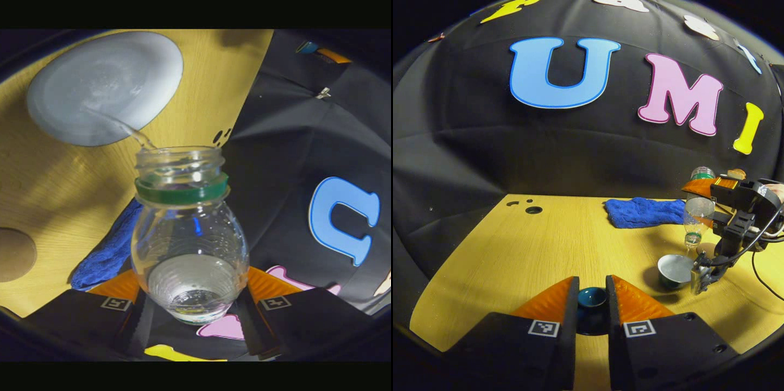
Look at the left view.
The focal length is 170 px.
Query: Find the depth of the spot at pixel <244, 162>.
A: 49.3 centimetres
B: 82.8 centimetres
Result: A: 49.3 centimetres
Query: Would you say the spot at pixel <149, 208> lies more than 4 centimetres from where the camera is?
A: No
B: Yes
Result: B: Yes
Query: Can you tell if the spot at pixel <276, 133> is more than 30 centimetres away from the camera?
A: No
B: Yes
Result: B: Yes
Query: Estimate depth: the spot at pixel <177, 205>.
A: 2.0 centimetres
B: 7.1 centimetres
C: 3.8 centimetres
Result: B: 7.1 centimetres
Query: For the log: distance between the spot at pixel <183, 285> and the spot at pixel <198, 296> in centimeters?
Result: 1.3 centimetres
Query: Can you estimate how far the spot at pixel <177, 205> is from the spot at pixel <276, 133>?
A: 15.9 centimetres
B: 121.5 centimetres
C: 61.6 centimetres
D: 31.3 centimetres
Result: C: 61.6 centimetres
